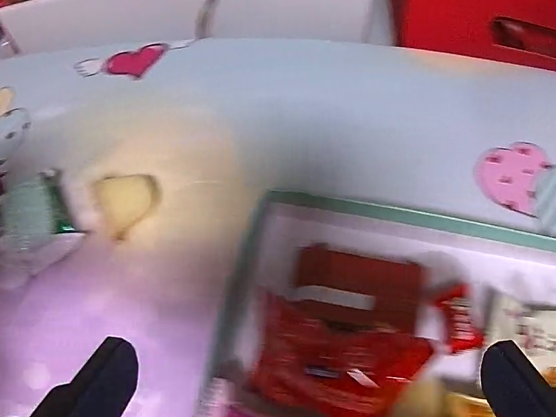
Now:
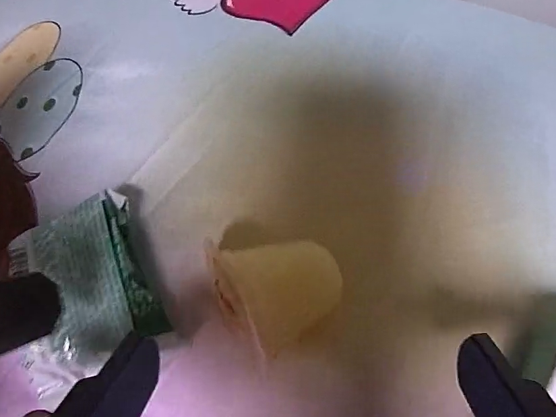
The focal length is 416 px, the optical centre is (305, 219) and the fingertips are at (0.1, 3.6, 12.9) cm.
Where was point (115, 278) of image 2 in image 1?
[48, 212]
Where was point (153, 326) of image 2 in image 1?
[67, 232]
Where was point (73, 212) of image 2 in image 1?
[25, 185]
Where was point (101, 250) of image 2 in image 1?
[40, 202]
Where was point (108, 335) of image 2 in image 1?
[44, 237]
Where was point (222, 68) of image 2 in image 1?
[105, 102]
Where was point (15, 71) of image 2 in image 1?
out of view
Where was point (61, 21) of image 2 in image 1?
[14, 86]
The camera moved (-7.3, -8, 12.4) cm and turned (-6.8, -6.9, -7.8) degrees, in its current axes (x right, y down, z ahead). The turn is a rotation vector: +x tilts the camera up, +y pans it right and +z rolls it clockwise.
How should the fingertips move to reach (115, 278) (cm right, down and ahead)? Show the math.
Same point in image 1: (48, 212)
Lens distortion: too large to triangulate
Estimated depth ≈ 13.0 cm
Right of the camera ≈ -6.5 cm
Down from the camera ≈ 2.0 cm
From the fingertips = (right, down, depth) - fingertips = (-6.5, 2.0, 13.0) - (0.1, 3.6, 12.9) = (-6.6, -1.6, 0.1) cm
If I closed now, would that point be between the fingertips? no
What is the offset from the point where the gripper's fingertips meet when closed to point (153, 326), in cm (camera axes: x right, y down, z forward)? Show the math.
Same point in image 1: (67, 232)
Lens distortion: too large to triangulate
Estimated depth ≈ 13.6 cm
Right of the camera ≈ -5.3 cm
Down from the camera ≈ 3.8 cm
From the fingertips = (right, down, depth) - fingertips = (-5.3, 3.8, 13.6) - (0.1, 3.6, 12.9) = (-5.4, 0.2, 0.7) cm
If I closed now, would that point be between the fingertips? no
